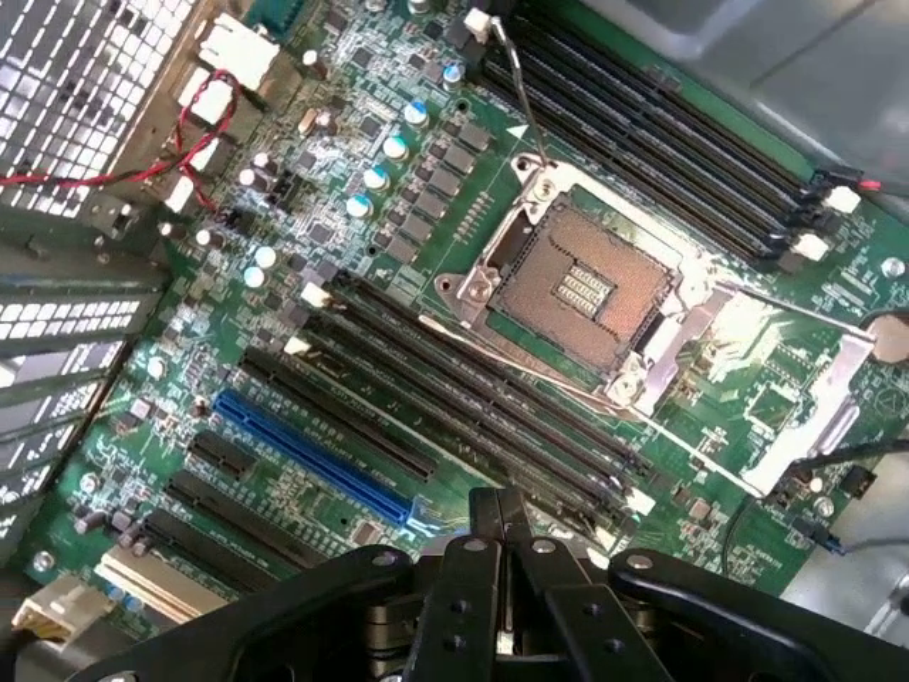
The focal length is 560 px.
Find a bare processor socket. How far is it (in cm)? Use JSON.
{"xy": [583, 284], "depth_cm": 22.3}
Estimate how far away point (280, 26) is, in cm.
21.0
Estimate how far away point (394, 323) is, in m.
0.226
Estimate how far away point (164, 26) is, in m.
0.173
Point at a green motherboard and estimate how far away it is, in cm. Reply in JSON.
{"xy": [355, 355], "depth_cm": 22.5}
